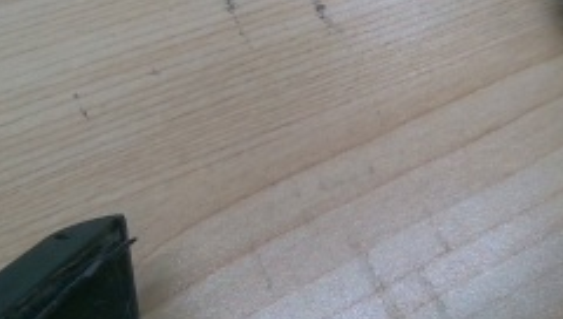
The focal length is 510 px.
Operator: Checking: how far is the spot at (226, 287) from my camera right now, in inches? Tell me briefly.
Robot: The spot at (226, 287) appears at a camera distance of 3.9 in.
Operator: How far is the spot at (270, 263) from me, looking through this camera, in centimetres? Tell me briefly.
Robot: Relative to the camera, the spot at (270, 263) sits at a depth of 10.1 cm.
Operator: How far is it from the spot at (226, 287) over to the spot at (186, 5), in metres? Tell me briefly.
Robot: As the crow flies, the spot at (226, 287) to the spot at (186, 5) is 0.078 m.
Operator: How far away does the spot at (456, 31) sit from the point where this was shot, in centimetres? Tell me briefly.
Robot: The distance between the lens and the spot at (456, 31) is 12.8 cm.
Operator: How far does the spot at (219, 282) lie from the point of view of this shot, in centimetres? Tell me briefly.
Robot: Looking through the camera, the spot at (219, 282) is about 10.0 cm away.
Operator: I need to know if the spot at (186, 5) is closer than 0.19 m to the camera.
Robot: Yes
